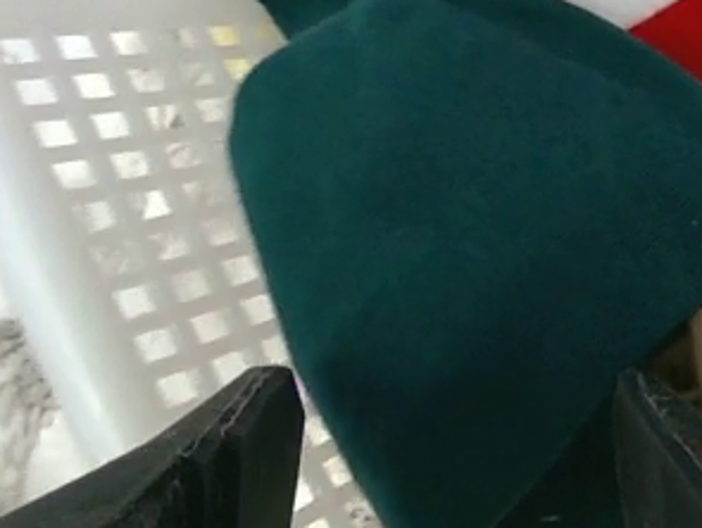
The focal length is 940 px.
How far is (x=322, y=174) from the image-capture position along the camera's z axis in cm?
16.1

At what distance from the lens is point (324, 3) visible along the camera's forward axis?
248 mm

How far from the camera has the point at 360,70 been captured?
0.160 m

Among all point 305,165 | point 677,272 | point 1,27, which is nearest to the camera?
point 677,272

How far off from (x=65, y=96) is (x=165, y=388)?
2.75 inches

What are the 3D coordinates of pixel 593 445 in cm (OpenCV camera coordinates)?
(4.2, 3.1, 15.6)

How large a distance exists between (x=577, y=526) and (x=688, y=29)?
0.090 m

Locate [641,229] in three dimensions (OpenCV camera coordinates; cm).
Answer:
(4.6, -0.6, 14.3)

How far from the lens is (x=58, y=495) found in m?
0.099

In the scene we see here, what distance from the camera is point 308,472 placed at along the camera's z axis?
0.209 meters

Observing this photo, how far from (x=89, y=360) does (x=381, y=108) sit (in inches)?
3.26

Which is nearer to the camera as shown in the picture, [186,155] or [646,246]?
[646,246]

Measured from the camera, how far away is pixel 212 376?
20.7cm

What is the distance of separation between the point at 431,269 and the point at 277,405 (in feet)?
0.111

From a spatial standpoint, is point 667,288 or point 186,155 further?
point 186,155

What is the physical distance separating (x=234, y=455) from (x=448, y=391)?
4.8 centimetres

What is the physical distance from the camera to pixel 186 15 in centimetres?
24.5

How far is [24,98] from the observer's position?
0.692 feet

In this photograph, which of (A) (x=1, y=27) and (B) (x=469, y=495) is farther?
(A) (x=1, y=27)

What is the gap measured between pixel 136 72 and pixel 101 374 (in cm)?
7.6

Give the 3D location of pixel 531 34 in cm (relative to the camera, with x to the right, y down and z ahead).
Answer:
(3.1, -3.9, 15.7)

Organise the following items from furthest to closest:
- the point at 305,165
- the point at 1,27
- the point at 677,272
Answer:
1. the point at 1,27
2. the point at 305,165
3. the point at 677,272

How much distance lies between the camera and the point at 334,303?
0.517 ft
